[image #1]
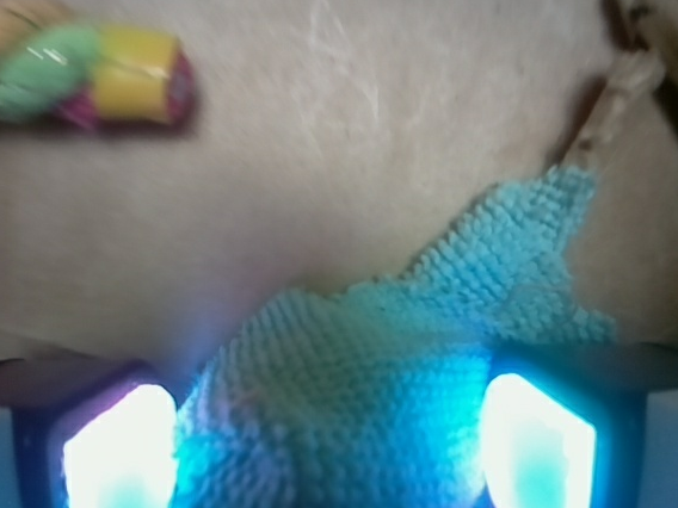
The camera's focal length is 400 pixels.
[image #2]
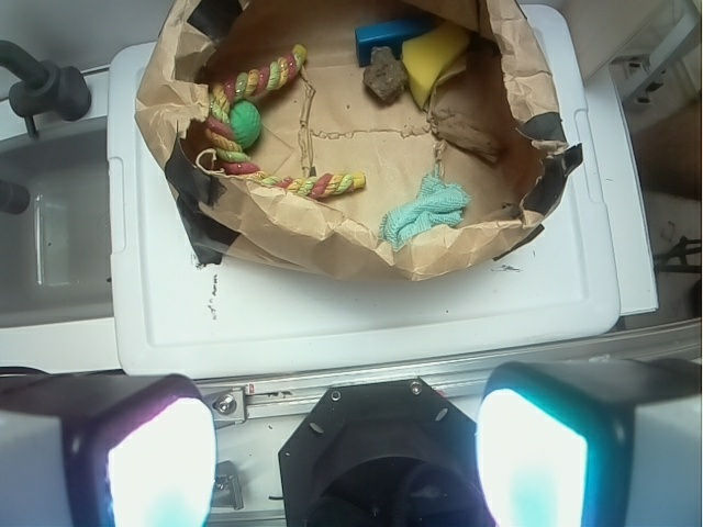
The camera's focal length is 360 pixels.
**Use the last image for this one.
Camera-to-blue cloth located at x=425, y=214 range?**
approximately 26.8 centimetres

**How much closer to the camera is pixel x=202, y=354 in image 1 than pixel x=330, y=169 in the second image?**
23.0 centimetres

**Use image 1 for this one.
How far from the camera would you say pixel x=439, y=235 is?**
approximately 7.6 centimetres

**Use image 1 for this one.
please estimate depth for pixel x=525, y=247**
approximately 7.6 centimetres

